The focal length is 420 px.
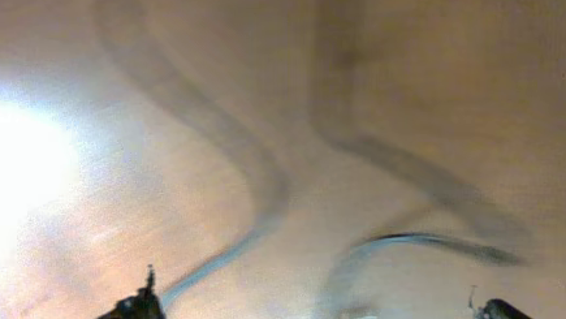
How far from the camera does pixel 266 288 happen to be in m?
0.218

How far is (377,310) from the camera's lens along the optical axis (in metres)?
0.201

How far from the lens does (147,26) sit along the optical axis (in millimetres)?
206

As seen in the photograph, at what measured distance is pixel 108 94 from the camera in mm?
221

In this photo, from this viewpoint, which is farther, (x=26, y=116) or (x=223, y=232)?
(x=26, y=116)

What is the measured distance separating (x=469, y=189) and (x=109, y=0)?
0.611 ft

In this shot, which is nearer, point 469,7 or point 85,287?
point 469,7

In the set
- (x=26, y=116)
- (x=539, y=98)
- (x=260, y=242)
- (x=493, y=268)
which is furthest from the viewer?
(x=26, y=116)

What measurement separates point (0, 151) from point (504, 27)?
0.865 feet

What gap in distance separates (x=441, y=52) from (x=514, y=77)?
0.100ft

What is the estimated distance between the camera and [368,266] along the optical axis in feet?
0.649

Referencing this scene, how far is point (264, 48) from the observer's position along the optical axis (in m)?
0.190

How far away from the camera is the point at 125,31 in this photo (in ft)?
0.690

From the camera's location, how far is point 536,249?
0.561ft

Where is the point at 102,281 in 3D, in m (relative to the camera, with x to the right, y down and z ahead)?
(-0.102, 0.070, 0.252)

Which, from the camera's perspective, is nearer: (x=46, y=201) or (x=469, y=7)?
(x=469, y=7)

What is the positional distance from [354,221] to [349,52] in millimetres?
76

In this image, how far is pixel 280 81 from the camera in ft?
0.628

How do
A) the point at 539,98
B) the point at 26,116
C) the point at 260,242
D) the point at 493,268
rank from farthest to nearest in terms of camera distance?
1. the point at 26,116
2. the point at 260,242
3. the point at 493,268
4. the point at 539,98

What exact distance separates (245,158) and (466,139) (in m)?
0.101

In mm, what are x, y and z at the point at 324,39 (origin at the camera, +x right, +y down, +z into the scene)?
(18, -51, 181)

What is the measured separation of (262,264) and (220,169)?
5.2 cm

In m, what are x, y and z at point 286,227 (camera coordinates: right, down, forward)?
(0.002, 0.033, 0.207)
